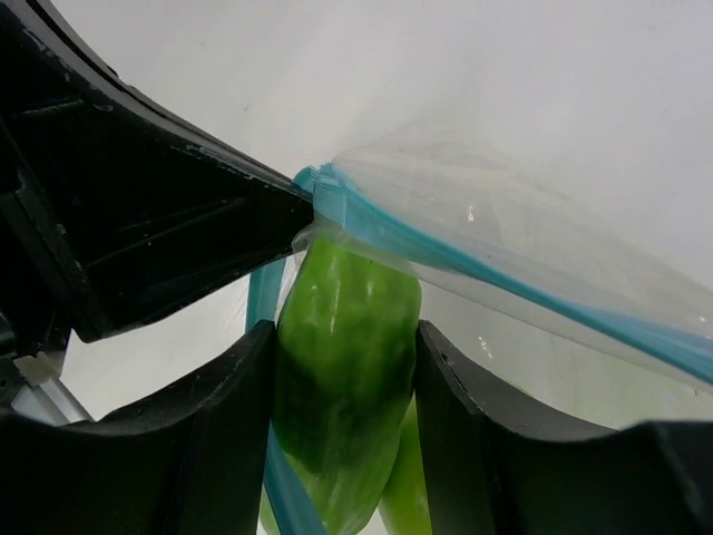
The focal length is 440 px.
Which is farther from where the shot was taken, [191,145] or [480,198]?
[480,198]

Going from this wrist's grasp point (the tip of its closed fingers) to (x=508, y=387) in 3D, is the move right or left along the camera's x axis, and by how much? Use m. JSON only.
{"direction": "right", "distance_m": 0.036}

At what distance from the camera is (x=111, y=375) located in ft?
1.133

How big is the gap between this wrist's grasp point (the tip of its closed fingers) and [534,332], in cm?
16.4

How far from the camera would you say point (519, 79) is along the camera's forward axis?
30.0 centimetres

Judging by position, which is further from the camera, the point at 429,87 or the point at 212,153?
the point at 429,87

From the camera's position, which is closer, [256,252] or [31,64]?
[31,64]

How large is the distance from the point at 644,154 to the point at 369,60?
0.666 feet

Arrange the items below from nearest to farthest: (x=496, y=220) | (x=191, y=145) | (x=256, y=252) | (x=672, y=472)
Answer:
(x=672, y=472) → (x=191, y=145) → (x=256, y=252) → (x=496, y=220)

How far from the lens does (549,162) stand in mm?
284

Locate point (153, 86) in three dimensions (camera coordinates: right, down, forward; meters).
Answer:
(-0.184, -0.168, 0.392)

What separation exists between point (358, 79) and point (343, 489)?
294 millimetres

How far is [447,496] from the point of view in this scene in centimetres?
9.4

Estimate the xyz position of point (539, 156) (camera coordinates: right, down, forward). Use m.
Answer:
(0.121, -0.076, 0.286)

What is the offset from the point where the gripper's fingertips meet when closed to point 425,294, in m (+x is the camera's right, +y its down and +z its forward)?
(0.049, -0.005, 0.140)

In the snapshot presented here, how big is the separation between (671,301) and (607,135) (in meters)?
0.110

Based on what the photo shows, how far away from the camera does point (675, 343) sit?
24.3 cm

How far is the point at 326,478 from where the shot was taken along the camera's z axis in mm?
132

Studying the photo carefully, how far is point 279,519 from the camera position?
0.426 ft

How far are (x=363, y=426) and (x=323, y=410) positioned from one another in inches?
0.55

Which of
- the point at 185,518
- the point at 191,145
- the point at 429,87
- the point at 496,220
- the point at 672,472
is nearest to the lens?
the point at 672,472

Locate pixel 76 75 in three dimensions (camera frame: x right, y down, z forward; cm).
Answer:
(-6.3, -4.4, 9.6)

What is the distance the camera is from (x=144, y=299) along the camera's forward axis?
0.128 metres

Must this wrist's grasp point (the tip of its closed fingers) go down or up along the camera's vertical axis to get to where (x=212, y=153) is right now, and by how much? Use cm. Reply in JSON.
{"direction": "up", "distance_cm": 5.4}

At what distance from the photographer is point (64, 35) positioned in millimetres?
110

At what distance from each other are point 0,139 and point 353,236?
88mm
